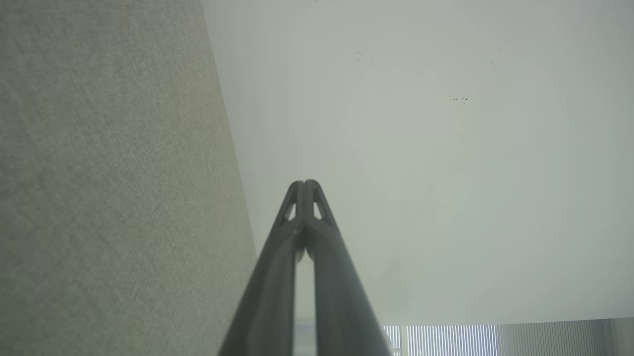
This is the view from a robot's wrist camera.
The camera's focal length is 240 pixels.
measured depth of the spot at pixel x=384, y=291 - 103 centimetres
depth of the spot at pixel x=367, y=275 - 96 centimetres
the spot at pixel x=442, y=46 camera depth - 52 centimetres
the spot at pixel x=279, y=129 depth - 62 centimetres
